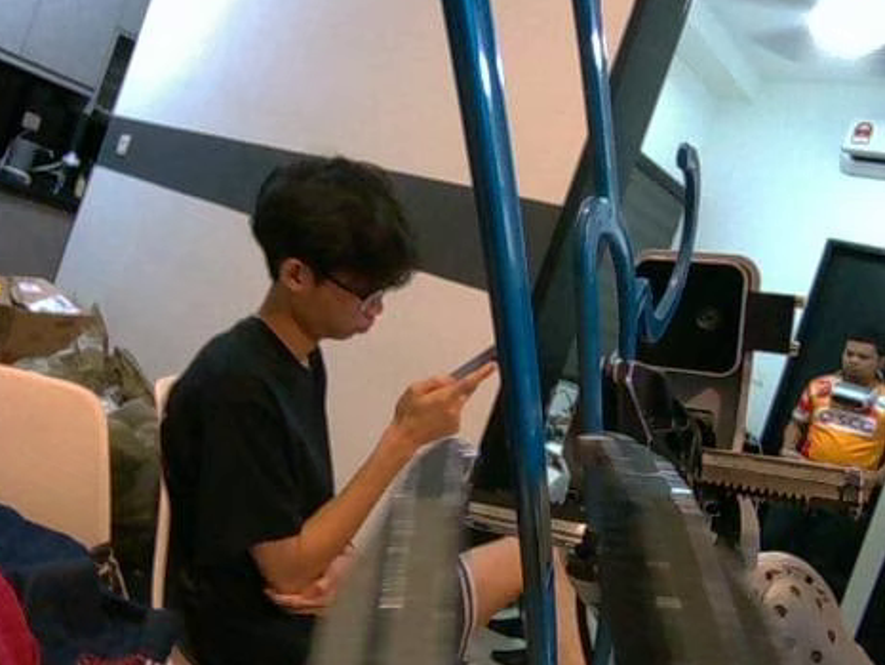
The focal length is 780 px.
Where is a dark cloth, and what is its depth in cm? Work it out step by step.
Position in the image: (244, 425)
Endpoints: (171, 531), (304, 521)
Size in pixels = sqrt((304 - 171)^2 + (531 - 521)^2) = 133 px
Actual size: about 18.2 cm
Depth = focal length * actual size / size in pixels = 780 * 18.2 / 133 = 106.7 cm
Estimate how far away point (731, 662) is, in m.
0.070
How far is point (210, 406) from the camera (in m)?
1.026
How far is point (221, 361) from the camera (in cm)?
105.2
